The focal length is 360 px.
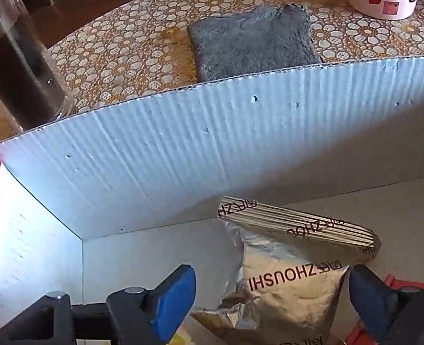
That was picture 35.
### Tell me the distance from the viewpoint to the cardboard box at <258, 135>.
about 16.8 cm

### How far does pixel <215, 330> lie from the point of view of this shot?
about 17.0 cm

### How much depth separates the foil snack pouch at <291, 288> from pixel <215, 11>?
about 21.4 cm

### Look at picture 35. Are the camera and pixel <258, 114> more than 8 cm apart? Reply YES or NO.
YES

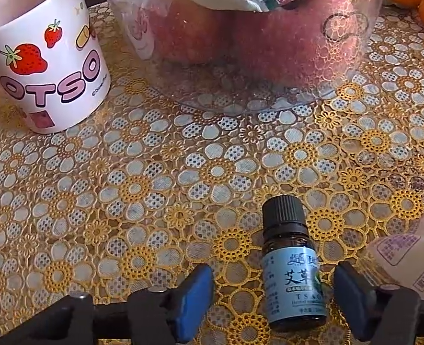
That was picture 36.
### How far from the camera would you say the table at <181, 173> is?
about 20.9 cm

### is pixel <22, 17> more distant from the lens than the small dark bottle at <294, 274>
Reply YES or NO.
YES

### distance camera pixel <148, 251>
about 18.3 cm

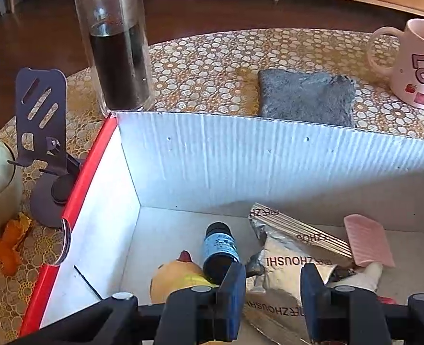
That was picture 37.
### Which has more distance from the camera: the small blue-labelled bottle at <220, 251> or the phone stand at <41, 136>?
the phone stand

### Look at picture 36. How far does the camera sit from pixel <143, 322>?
about 8.1 cm

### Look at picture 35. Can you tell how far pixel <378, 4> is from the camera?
about 30.6 cm

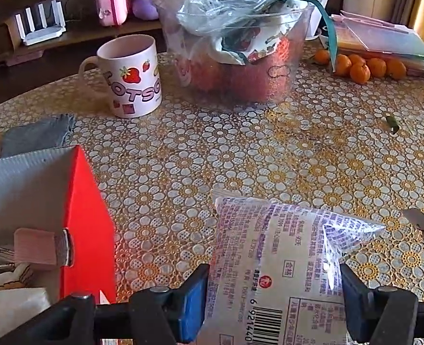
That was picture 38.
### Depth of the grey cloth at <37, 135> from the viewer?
about 46.9 cm

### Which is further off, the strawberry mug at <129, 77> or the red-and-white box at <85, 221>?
the strawberry mug

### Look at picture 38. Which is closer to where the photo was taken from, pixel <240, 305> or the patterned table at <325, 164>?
pixel <240, 305>

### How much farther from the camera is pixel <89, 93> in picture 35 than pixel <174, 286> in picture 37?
10.9 cm

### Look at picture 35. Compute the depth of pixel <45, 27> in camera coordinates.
about 143.3 cm

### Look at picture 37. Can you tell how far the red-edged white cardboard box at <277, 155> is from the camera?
about 24.2 cm

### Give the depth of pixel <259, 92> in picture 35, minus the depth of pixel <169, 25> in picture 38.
-29.2 cm

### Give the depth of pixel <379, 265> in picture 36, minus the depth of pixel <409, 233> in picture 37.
-13.9 cm

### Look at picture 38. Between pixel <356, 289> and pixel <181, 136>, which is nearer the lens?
pixel <356, 289>

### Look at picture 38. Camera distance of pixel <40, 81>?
about 165.0 cm

